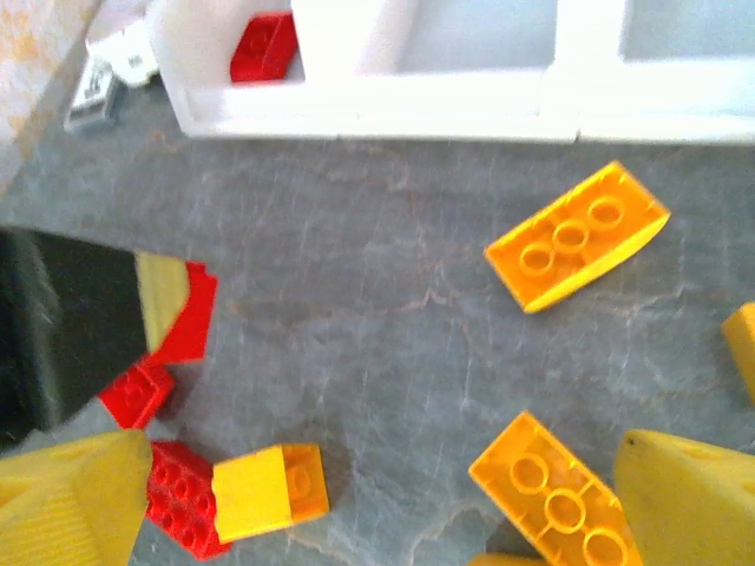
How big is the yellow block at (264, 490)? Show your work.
True size ≈ 4.8 cm
Edge pixels: (216, 503), (323, 475)
Apparent size = √((323 - 216)² + (503 - 475)²) = 111 px
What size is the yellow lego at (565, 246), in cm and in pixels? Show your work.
True size ≈ 6.4 cm
Edge pixels: (508, 286), (647, 191)
Apparent size = √((647 - 508)² + (286 - 191)²) = 168 px
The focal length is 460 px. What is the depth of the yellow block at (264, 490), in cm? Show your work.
Depth = focal length × true size / apparent size = 460 × 4.8 / 111 = 19.9 cm
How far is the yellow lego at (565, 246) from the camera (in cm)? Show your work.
Depth = focal length × true size / apparent size = 460 × 6.4 / 168 = 17.5 cm
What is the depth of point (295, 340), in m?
0.250
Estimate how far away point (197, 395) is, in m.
0.266
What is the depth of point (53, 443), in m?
0.303
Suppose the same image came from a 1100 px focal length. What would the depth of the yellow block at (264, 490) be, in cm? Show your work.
Depth = focal length × true size / apparent size = 1100 × 4.8 / 111 = 47.6 cm
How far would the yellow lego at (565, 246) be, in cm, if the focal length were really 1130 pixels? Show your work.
Depth = focal length × true size / apparent size = 1130 × 6.4 / 168 = 43.0 cm
